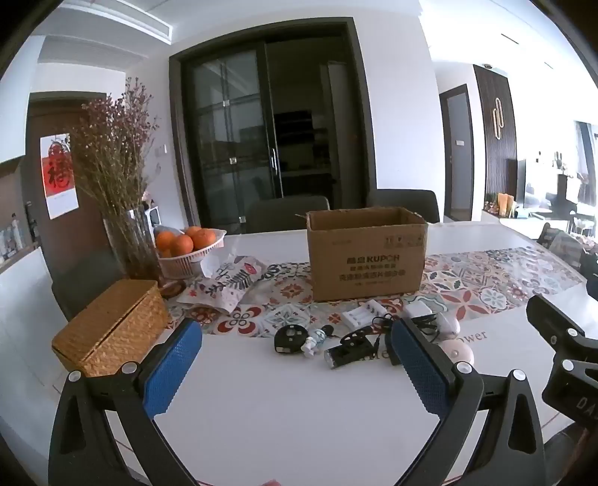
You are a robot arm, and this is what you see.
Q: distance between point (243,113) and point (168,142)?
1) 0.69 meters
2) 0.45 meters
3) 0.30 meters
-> 1) 0.69 meters
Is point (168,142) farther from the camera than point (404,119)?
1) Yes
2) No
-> 1) Yes
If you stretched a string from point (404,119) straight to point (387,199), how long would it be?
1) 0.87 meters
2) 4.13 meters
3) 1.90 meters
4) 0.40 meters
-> 1) 0.87 meters
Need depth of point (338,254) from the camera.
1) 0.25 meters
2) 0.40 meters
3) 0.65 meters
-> 2) 0.40 meters
